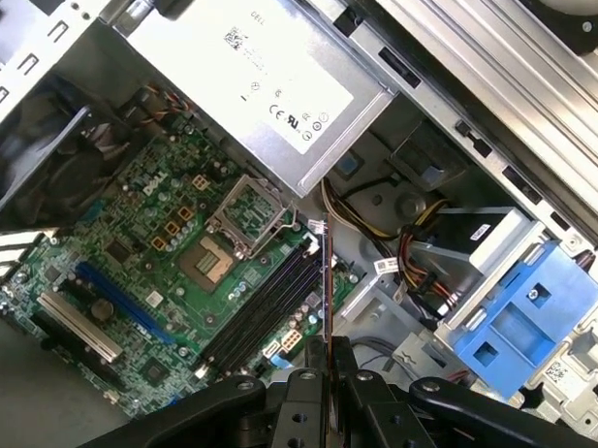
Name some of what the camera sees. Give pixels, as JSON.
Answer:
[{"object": "ram", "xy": [327, 284]}]

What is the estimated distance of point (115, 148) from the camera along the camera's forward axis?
0.896 ft

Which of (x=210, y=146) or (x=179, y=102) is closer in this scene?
(x=179, y=102)

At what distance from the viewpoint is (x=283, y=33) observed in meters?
0.210

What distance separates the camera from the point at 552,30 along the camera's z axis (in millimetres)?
362

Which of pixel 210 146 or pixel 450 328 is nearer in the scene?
pixel 450 328

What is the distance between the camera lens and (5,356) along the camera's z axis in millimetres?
320

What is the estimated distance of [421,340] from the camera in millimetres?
320

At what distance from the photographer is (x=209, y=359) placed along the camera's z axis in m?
0.354

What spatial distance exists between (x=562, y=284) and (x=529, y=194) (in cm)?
5.3

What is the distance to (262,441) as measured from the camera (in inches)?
3.93

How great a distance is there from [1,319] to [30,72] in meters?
0.267

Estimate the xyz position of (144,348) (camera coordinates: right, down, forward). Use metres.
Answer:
(-0.145, 0.117, 0.357)

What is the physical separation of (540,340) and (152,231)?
0.312 metres

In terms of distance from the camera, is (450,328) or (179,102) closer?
(450,328)

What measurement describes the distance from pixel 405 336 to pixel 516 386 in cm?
16.5

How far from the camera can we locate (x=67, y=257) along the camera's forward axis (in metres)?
0.353

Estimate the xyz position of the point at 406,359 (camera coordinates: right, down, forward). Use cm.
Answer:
(9.1, 11.4, 32.0)
